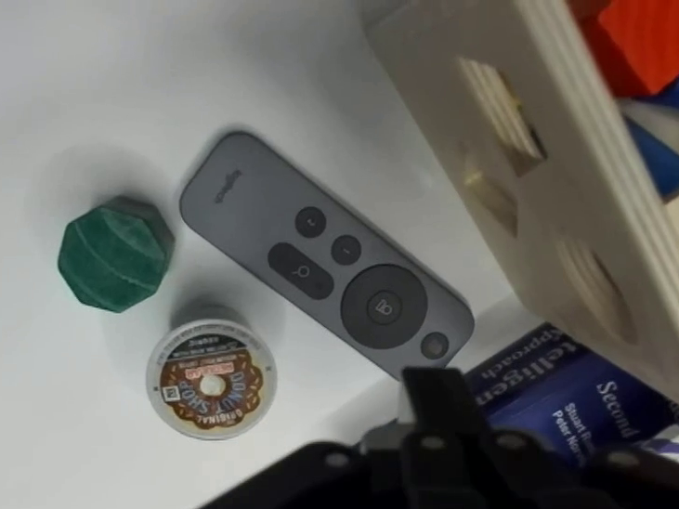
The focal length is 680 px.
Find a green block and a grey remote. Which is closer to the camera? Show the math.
Green block: at (115, 247), depth ≈ 25.2 cm
Grey remote: at (255, 207), depth ≈ 28.7 cm
Depths: 25.2 < 28.7
Closer to the camera: green block
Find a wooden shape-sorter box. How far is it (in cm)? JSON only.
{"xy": [622, 261], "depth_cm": 17.8}
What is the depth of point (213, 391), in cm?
26.3
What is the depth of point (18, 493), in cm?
32.1
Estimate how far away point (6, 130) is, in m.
0.273
